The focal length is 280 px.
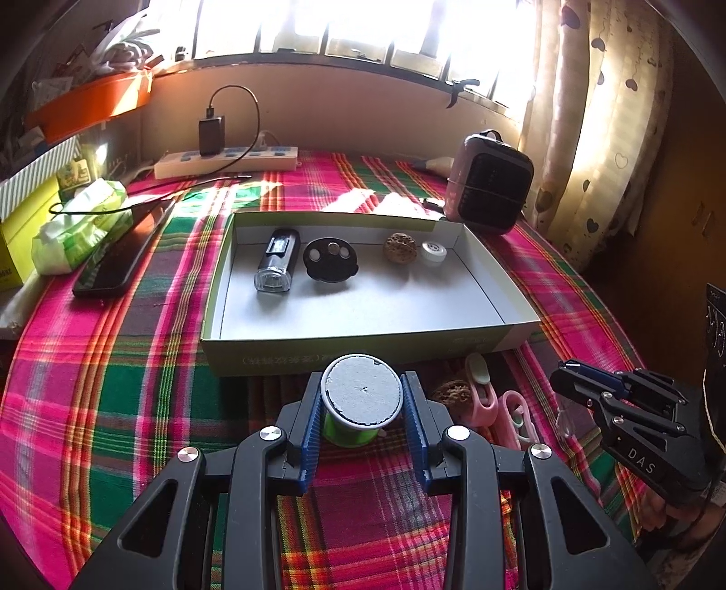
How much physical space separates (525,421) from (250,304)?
21.2 cm

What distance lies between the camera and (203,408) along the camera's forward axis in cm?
13.9

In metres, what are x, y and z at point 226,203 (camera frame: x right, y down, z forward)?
(-0.169, -0.130, 0.300)

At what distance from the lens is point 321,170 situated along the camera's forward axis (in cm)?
43.0

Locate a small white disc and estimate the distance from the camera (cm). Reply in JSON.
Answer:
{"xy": [432, 252], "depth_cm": 26.0}

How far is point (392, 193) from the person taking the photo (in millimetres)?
407

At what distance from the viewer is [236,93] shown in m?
0.399

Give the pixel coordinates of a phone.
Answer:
(123,250)

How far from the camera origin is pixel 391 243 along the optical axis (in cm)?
25.3

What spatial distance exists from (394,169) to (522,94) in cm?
46.4

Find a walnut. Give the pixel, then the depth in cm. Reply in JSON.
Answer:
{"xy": [399, 246], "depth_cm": 25.0}

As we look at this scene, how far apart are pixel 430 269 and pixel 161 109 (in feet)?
2.044

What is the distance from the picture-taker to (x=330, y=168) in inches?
17.54

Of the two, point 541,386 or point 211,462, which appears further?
point 541,386

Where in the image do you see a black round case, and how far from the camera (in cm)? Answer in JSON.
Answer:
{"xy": [330, 260], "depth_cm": 22.6}

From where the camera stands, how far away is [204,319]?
13.6 centimetres

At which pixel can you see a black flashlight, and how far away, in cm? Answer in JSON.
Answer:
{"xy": [278, 266], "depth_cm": 20.0}

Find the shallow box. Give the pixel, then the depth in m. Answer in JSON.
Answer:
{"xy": [363, 314], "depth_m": 0.213}

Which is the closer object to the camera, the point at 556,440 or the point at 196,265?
the point at 556,440

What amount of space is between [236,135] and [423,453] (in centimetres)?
63.0

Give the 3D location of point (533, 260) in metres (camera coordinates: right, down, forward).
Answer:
(0.255, -0.072, 0.358)

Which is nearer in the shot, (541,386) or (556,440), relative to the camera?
(556,440)

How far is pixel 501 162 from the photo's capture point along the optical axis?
0.956 feet
